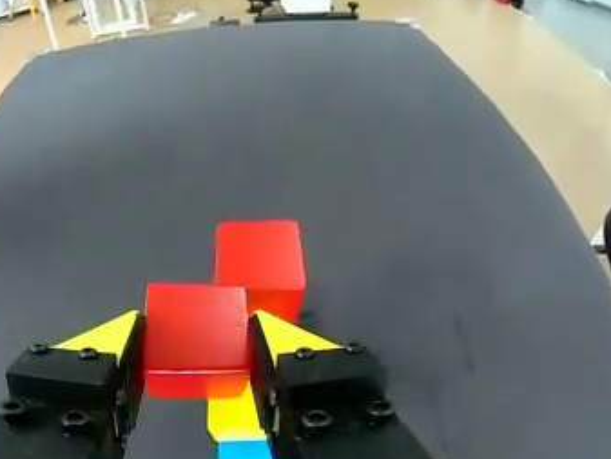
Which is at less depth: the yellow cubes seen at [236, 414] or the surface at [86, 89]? the yellow cubes seen at [236, 414]
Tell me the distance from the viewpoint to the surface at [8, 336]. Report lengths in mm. ~205mm
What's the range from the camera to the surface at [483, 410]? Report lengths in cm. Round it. ~21cm
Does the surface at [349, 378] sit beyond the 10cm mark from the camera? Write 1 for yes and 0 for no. 0
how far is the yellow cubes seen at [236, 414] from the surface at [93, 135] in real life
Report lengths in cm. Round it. ~34cm
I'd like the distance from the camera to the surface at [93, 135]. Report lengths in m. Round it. ~0.35m
